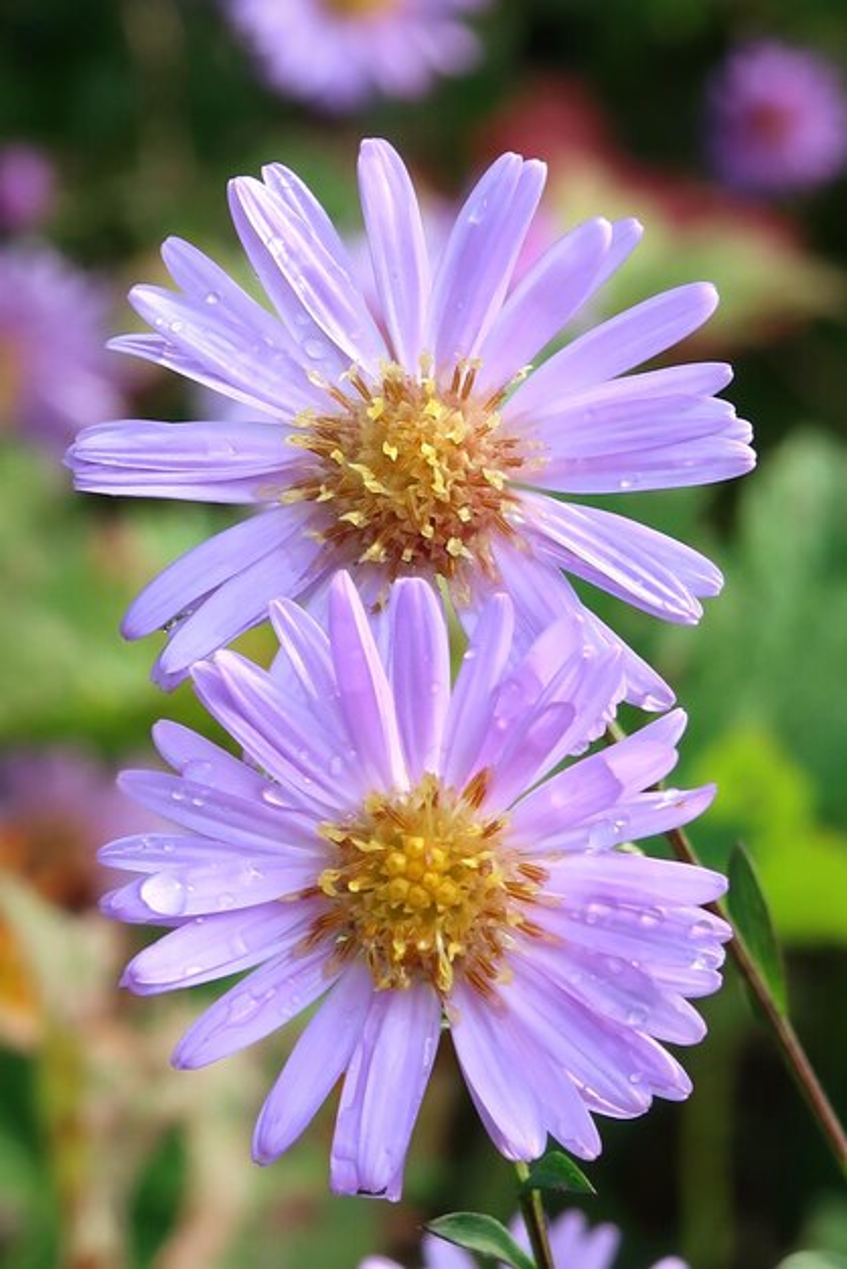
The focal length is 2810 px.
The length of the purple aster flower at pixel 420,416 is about 2.9 cm.
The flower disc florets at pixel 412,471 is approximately 1.1 cm in width.
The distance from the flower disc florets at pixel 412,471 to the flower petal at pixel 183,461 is 1.2 cm.
